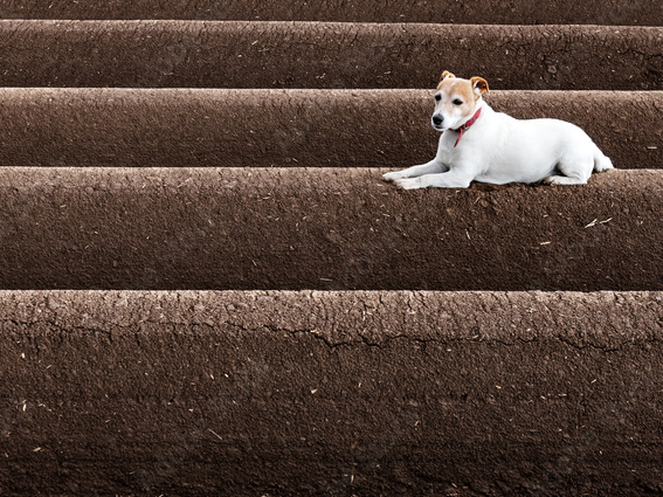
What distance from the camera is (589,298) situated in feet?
11.6

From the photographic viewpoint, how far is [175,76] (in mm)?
5546

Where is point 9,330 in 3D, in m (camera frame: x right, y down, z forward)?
(-1.28, 0.33, 3.22)

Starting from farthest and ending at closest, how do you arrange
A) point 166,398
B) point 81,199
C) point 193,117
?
point 193,117 > point 81,199 > point 166,398

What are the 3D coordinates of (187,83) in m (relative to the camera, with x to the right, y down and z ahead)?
(-0.96, -1.10, 5.53)

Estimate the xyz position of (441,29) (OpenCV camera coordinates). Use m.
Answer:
(0.72, -1.45, 5.64)

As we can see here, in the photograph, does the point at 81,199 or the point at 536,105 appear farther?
the point at 536,105

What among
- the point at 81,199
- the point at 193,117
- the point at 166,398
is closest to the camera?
the point at 166,398

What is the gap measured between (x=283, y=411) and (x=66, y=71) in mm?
3264

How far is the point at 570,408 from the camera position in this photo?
11.0ft

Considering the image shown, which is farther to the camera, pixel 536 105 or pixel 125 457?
pixel 536 105

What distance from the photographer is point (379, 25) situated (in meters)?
5.70

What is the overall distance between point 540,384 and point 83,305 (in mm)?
1855

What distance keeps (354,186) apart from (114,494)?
181 centimetres

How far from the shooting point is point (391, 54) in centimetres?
556

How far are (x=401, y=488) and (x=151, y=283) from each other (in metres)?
1.57

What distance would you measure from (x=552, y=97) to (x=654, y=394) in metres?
2.14

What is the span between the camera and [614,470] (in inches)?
135

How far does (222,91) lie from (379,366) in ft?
7.53

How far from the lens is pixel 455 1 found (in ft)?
20.7

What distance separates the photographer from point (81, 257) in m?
4.00

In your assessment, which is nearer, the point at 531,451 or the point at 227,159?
the point at 531,451

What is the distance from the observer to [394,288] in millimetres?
4083
